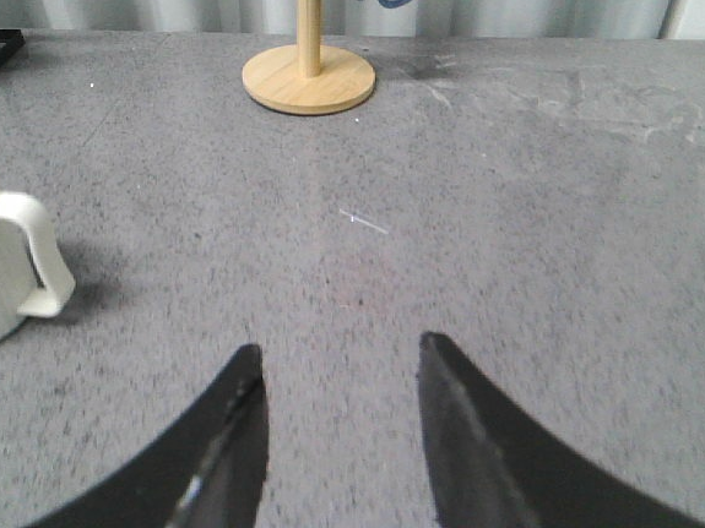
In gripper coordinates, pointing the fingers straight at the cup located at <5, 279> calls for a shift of 0.17 meters to the left and 0.07 meters down.
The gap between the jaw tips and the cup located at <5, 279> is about 0.26 meters.
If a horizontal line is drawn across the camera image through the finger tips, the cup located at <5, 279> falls above it.
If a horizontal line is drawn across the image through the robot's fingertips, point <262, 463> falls below it.
